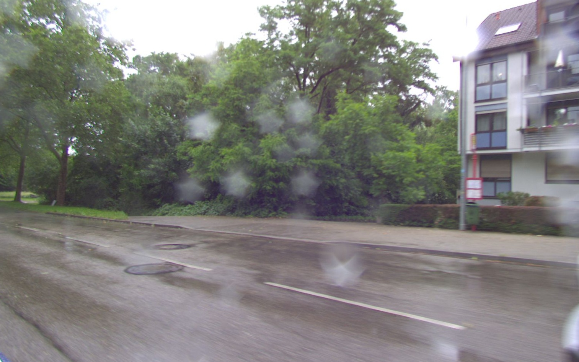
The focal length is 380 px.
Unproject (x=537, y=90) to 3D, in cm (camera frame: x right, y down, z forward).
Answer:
(1341, -475, 2005)

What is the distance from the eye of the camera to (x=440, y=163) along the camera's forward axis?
53.5 ft

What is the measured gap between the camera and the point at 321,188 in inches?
839

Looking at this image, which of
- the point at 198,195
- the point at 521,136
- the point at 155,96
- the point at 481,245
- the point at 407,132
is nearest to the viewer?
the point at 481,245

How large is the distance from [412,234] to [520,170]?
12.0m

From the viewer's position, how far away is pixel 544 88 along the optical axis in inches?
787

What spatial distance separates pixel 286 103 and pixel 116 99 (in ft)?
63.9

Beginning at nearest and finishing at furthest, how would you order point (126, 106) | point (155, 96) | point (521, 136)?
point (521, 136) → point (155, 96) → point (126, 106)

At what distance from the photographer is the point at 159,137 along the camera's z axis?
87.5 ft

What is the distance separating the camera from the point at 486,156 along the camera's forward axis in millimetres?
21919

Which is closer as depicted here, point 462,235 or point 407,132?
point 462,235

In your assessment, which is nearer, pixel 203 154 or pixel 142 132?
pixel 203 154

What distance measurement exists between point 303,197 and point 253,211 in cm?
269

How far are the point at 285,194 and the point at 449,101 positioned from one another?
42720mm

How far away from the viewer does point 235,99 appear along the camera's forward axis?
62.6 ft

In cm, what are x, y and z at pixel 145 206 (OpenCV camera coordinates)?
(-1108, 186, 2994)

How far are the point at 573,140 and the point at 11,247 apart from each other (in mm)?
22507

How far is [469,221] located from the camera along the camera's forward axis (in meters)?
12.8

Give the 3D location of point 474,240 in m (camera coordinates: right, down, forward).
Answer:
(5.49, 1.71, 11.17)

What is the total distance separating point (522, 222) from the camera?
490 inches

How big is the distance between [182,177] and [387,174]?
16382 mm

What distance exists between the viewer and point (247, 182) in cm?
1858

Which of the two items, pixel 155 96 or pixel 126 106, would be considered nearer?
pixel 155 96
